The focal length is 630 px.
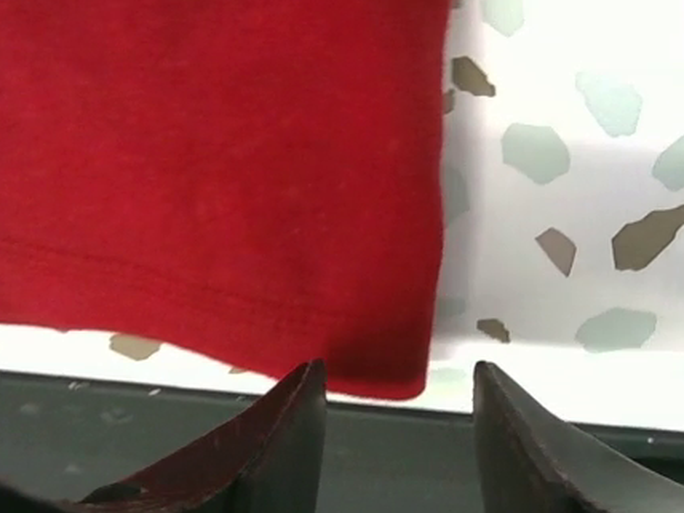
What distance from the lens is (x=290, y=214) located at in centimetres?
14.3

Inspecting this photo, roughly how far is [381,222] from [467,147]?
0.081 feet

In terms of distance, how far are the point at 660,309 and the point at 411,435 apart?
0.08 meters

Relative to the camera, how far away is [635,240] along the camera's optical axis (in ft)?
0.45

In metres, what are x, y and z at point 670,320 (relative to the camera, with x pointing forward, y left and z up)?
(0.146, -0.080, -0.015)

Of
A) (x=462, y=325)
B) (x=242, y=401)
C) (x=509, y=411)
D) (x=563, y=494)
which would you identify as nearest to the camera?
(x=563, y=494)

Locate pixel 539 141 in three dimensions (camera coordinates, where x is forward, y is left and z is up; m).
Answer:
(0.129, -0.041, 0.024)

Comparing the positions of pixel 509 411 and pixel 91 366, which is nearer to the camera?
pixel 509 411

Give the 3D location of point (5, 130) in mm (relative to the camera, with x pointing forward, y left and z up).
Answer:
(145, 73, 27)

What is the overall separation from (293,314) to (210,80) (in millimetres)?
57

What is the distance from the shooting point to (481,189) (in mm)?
137

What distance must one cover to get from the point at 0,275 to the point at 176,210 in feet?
0.18

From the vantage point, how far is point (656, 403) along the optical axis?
0.530 ft

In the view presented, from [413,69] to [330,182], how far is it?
0.03 m

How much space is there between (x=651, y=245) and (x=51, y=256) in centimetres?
14.3

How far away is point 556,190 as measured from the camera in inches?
5.27

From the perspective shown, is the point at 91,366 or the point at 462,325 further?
the point at 91,366

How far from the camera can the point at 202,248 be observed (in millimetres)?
152

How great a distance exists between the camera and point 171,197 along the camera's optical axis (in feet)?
0.48

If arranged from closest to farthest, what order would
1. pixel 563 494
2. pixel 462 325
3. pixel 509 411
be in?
pixel 563 494, pixel 509 411, pixel 462 325

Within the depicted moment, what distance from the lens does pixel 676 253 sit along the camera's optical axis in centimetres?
13.6

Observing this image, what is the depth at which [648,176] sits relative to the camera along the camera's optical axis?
12.8 centimetres

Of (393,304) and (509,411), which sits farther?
(393,304)
